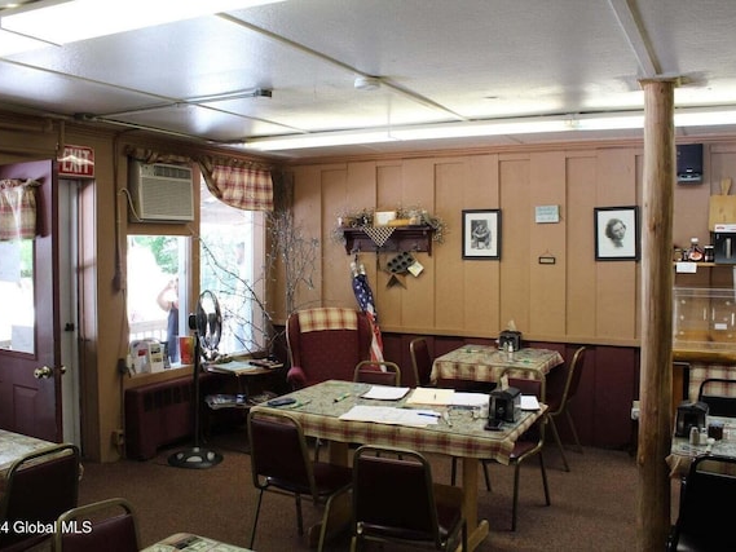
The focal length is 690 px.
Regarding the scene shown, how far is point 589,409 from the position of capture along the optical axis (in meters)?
5.85

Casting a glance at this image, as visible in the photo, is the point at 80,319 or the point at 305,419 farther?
the point at 80,319

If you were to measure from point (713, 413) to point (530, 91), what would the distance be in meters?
2.19

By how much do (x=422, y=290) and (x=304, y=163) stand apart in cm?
179

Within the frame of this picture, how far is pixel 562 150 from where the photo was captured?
589 cm

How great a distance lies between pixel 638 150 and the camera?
566 centimetres

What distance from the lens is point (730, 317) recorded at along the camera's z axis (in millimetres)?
5381

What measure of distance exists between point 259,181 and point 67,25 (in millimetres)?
4236

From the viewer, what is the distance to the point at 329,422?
3.66 m

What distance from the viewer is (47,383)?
411 cm

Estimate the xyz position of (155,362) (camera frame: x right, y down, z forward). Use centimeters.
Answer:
(-174, 71, 571)

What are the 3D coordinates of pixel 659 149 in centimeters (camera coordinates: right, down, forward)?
(150, -65, 354)

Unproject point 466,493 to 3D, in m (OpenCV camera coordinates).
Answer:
(0.52, 1.15, 3.64)

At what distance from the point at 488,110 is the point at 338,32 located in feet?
6.58

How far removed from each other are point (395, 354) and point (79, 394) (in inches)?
110

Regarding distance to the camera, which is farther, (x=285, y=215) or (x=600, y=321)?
(x=285, y=215)

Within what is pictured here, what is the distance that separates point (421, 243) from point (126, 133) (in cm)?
273

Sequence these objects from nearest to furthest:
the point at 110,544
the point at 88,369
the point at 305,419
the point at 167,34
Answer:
1. the point at 110,544
2. the point at 167,34
3. the point at 305,419
4. the point at 88,369

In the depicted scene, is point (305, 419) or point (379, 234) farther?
point (379, 234)

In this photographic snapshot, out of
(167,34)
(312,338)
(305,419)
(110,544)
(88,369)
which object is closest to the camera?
(110,544)

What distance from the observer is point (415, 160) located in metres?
6.47

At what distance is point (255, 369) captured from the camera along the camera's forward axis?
5.91 m

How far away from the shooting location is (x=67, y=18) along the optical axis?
8.00 feet
